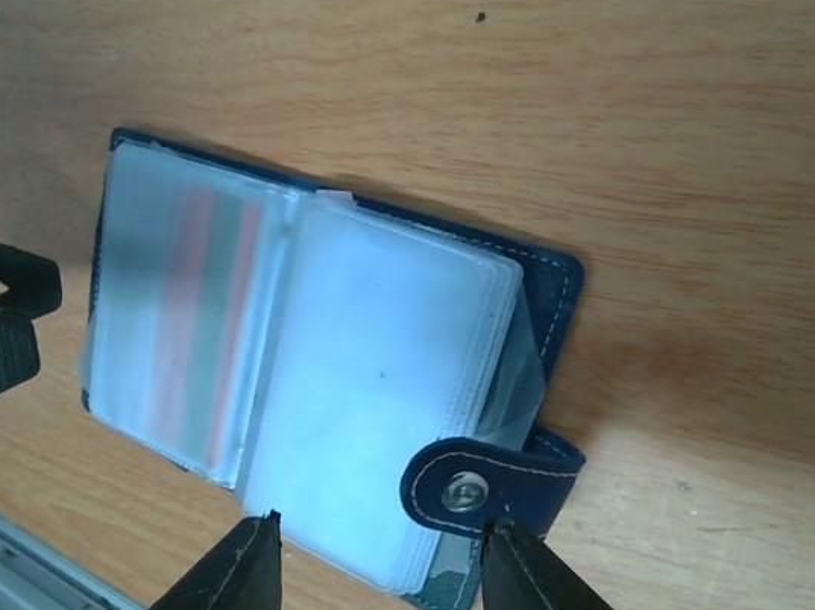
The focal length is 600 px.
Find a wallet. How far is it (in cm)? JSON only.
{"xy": [339, 355], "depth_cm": 15.5}
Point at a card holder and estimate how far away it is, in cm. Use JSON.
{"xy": [504, 474], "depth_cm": 12.0}
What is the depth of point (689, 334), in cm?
12.6
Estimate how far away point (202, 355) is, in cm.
18.3
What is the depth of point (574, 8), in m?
0.13
